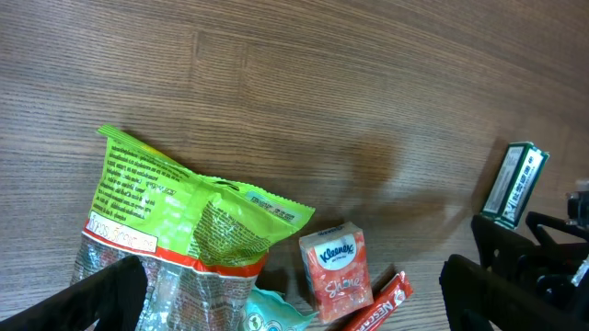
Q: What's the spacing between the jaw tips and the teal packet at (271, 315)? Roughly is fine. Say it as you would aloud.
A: sixteen centimetres
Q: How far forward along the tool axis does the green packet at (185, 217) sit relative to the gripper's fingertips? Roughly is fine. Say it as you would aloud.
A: eight centimetres
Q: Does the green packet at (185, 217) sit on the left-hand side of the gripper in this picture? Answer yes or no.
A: yes
